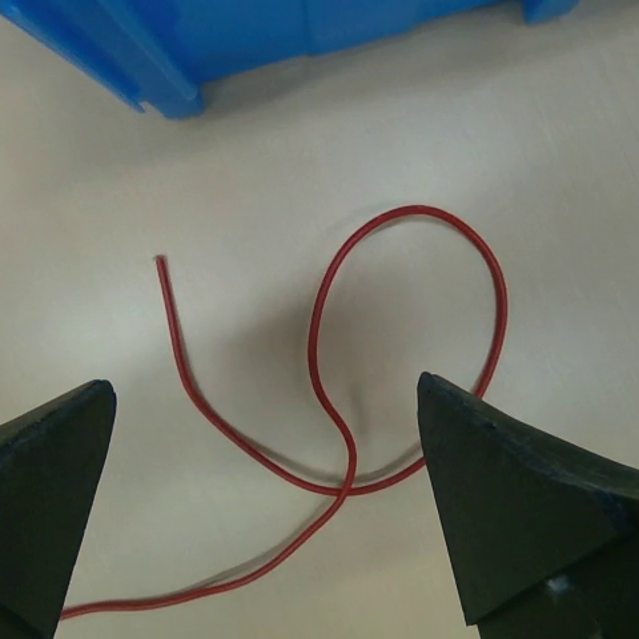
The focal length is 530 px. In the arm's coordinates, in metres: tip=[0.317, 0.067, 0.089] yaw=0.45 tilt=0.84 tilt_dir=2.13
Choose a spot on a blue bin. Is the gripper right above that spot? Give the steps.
Blue bin: pixel (151, 49)
Spot straight below the gripper: (290, 364)
Gap right in the image ≈ -0.027 m
Gap up in the image ≈ 0.092 m
Image right, in the arm's axes = (cos(yaw), sin(yaw)) = (cos(0.45), sin(0.45)) = (0.900, 0.435)
Image up, in the arm's axes = (-sin(yaw), cos(yaw)) = (-0.435, 0.900)
Move = gap right × image right + gap up × image up = -0.027 × (0.900, 0.435) + 0.092 × (-0.435, 0.900) = (-0.064, 0.071) m
Target = tip + move = (0.317, 0.067) + (-0.064, 0.071) = (0.253, 0.138) m
Length of the move = √((-0.064)² + 0.071²) = 0.096 m
Lined up (within 0.02 m)? 0.096 ≥ 0.02, so no
